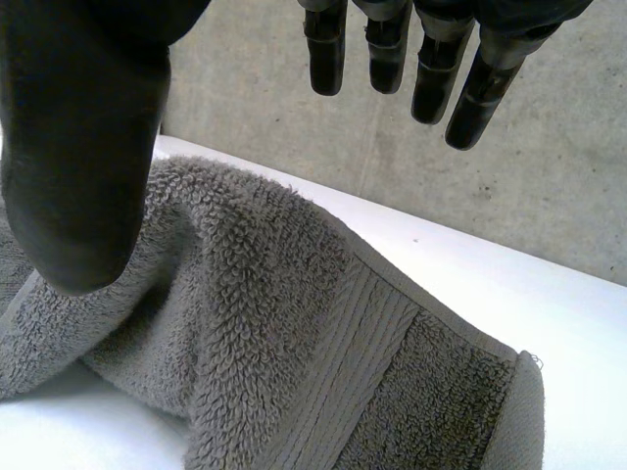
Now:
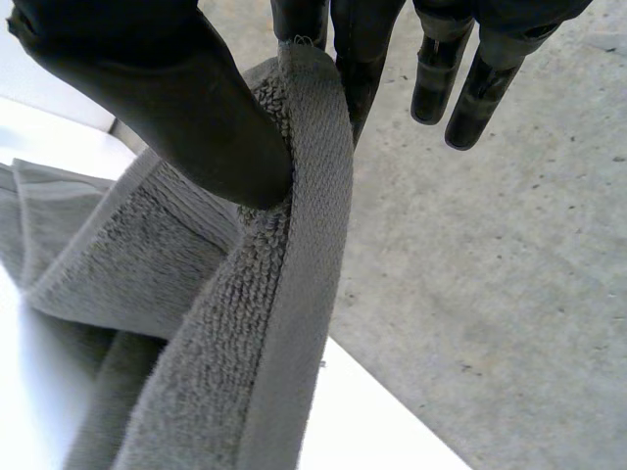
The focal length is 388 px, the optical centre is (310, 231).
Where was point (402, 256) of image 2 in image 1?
[533, 124]
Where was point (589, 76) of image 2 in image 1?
out of view
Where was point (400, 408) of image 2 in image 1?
[589, 278]
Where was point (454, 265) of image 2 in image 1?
[603, 108]
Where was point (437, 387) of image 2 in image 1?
[624, 243]
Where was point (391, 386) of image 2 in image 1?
[566, 261]
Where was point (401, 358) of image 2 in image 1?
[569, 229]
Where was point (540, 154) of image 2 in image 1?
out of view
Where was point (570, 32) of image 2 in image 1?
out of view
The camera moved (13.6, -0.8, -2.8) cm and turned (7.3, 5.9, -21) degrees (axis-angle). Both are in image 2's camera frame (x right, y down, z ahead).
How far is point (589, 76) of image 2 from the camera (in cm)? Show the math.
In image 1: out of view, so can't triangulate
Estimated depth ≈ 51.1 cm
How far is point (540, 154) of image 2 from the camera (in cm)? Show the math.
In image 1: out of view, so can't triangulate
Estimated depth ≈ 53.0 cm
